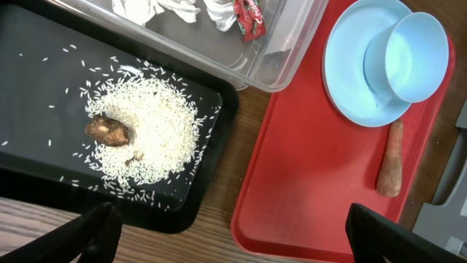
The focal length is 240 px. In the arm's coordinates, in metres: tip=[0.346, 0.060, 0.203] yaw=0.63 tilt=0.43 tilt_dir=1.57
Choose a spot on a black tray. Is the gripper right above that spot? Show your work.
Black tray: pixel (36, 36)
Going straight down, the gripper lands at: (189, 140)
Offset right in the picture ~ -0.154 m
Offset up in the picture ~ 0.113 m
Picture right, in the arm's axes = (cos(yaw), sin(yaw)) = (cos(0.63), sin(0.63)) = (0.808, 0.589)
Picture up, in the arm's axes = (-sin(yaw), cos(yaw)) = (-0.589, 0.808)
Move = offset right * picture right + offset up * picture up = -0.154 * (0.808, 0.589) + 0.113 * (-0.589, 0.808) = (-0.191, 0.001) m
Target = tip + move = (0.346, 0.060) + (-0.191, 0.001) = (0.155, 0.061) m
Distance to move = sqrt((-0.191)**2 + 0.001**2) = 0.191 m
Lined up (within 0.02 m)? 0.191 >= 0.02, so no
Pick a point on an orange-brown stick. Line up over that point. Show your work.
Orange-brown stick: pixel (390, 176)
Going straight down, the gripper lands at: (189, 140)
Offset right in the picture ~ 0.311 m
Offset up in the picture ~ -0.064 m
Picture right, in the arm's axes = (cos(yaw), sin(yaw)) = (cos(0.63), sin(0.63)) = (0.808, 0.589)
Picture up, in the arm's axes = (-sin(yaw), cos(yaw)) = (-0.589, 0.808)
Move = offset right * picture right + offset up * picture up = 0.311 * (0.808, 0.589) + (-0.064) * (-0.589, 0.808) = (0.289, 0.131) m
Target = tip + move = (0.346, 0.060) + (0.289, 0.131) = (0.635, 0.191) m
Distance to move = sqrt(0.289**2 + 0.131**2) = 0.317 m
Lined up already (within 0.02 m)? 0.317 >= 0.02, so no
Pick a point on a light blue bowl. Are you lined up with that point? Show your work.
Light blue bowl: pixel (370, 109)
Going straight down, the gripper lands at: (189, 140)
Offset right in the picture ~ 0.279 m
Offset up in the picture ~ 0.042 m
Picture right, in the arm's axes = (cos(yaw), sin(yaw)) = (cos(0.63), sin(0.63)) = (0.808, 0.589)
Picture up, in the arm's axes = (-sin(yaw), cos(yaw)) = (-0.589, 0.808)
Move = offset right * picture right + offset up * picture up = 0.279 * (0.808, 0.589) + 0.042 * (-0.589, 0.808) = (0.201, 0.198) m
Target = tip + move = (0.346, 0.060) + (0.201, 0.198) = (0.547, 0.258) m
Distance to move = sqrt(0.201**2 + 0.198**2) = 0.282 m
Lined up (within 0.02 m)? 0.282 >= 0.02, so no
